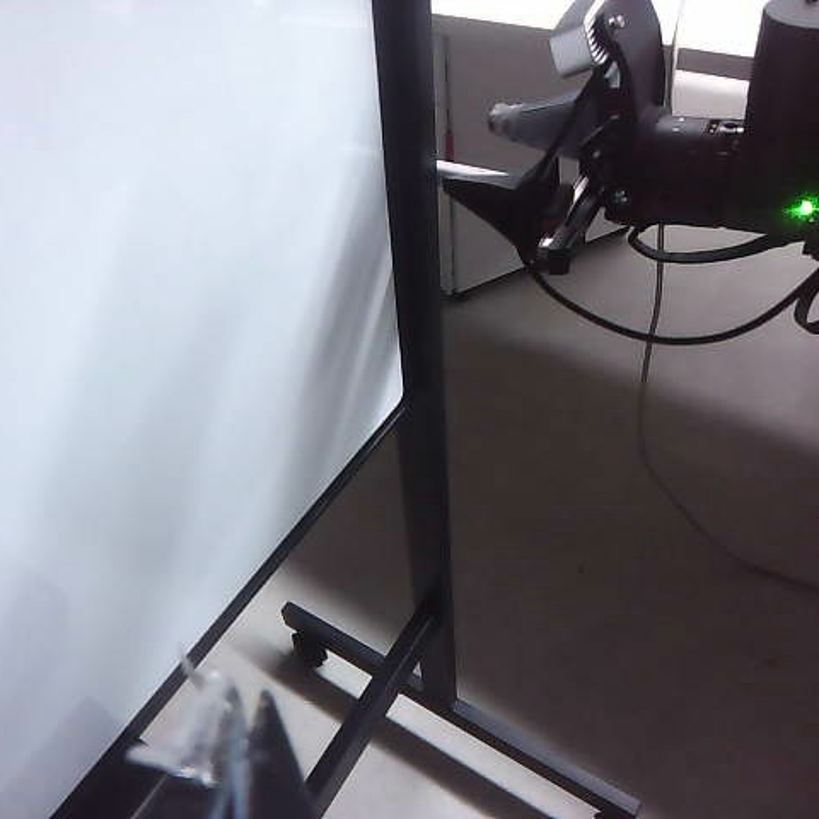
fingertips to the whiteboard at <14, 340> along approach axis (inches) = 8.3
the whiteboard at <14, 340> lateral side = left
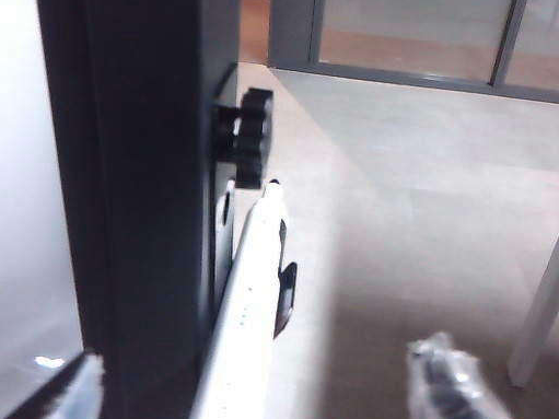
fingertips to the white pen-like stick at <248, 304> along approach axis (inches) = 1.2
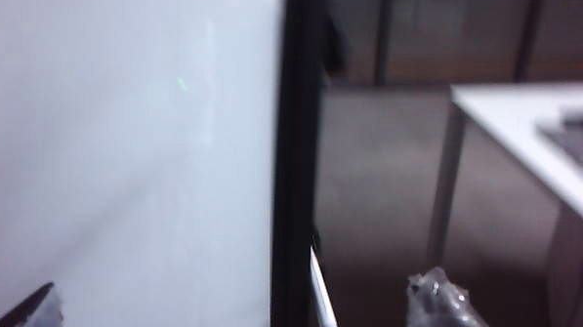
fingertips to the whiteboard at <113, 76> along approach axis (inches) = 9.9
